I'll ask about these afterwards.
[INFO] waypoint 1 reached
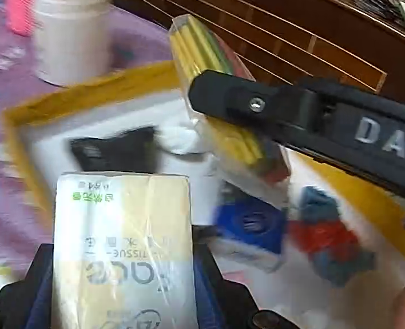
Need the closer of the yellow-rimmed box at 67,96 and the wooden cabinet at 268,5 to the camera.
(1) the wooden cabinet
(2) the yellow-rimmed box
2
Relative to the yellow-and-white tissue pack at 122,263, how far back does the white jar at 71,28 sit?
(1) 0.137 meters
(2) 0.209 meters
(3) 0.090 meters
2
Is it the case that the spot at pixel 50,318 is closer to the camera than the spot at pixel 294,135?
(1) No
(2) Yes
2
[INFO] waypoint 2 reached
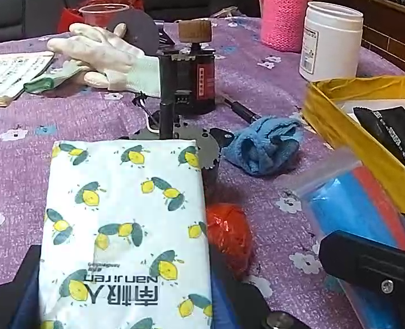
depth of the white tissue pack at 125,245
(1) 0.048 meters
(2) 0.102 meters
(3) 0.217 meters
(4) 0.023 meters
2
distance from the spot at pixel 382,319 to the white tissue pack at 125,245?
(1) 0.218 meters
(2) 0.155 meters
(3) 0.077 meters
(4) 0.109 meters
4
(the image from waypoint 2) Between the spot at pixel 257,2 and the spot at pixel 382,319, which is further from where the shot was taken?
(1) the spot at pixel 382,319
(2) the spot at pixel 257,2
2
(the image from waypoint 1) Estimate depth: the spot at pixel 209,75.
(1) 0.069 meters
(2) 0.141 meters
2
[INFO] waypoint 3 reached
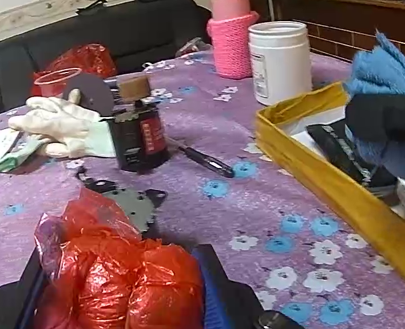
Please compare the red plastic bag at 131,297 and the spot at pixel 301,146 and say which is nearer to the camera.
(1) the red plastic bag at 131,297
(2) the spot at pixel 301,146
1
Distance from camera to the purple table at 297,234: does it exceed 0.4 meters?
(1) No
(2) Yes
1
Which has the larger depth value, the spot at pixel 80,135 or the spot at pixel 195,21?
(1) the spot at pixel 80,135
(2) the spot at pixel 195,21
2
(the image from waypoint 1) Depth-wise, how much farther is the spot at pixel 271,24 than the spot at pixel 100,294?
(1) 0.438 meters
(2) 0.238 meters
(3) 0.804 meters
3
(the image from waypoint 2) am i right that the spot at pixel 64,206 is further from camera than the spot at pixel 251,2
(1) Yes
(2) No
2
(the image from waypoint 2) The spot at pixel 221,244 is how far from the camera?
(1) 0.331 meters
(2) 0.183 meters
2
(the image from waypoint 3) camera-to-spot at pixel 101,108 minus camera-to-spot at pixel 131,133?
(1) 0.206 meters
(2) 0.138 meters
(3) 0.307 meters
2
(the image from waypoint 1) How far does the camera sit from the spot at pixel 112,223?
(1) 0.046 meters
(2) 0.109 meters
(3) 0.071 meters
2
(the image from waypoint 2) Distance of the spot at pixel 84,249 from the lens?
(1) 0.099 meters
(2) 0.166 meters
1
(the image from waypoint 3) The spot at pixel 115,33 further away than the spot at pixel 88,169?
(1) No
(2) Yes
2
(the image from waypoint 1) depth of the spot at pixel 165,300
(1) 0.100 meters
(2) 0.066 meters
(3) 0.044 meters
1
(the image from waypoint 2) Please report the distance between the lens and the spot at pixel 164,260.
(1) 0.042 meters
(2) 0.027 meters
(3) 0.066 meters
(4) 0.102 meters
4
